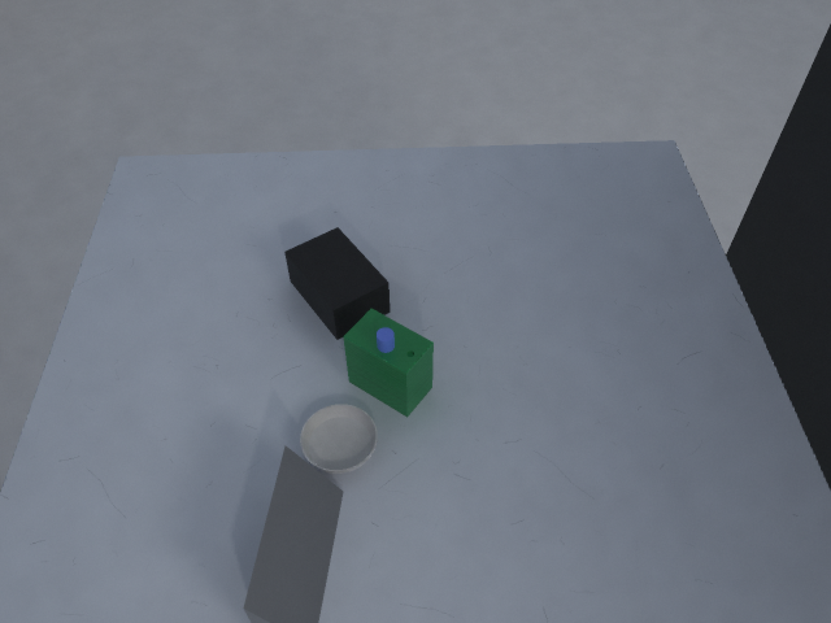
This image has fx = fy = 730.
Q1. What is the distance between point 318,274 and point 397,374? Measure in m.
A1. 0.154

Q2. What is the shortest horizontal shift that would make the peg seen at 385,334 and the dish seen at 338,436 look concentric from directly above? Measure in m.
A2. 0.071

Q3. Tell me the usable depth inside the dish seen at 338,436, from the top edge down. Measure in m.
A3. 0.012

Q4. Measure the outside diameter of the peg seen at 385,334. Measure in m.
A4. 0.015

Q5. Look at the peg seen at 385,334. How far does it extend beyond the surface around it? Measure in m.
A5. 0.015

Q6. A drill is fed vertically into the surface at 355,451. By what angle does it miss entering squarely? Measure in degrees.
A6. 0

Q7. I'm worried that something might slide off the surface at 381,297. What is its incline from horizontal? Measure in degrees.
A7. 90

